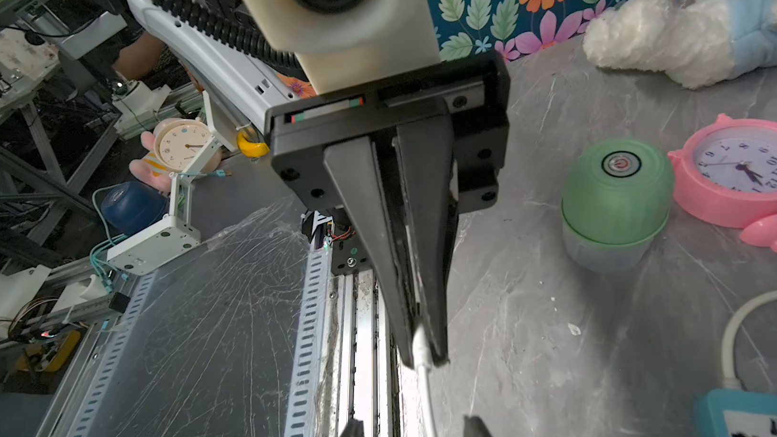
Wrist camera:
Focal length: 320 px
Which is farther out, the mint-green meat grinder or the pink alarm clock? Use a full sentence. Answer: Checking the mint-green meat grinder against the pink alarm clock, the farther from the camera turns out to be the pink alarm clock.
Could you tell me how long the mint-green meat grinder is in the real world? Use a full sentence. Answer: Based on the photo, the length of the mint-green meat grinder is estimated at 12.5 cm.
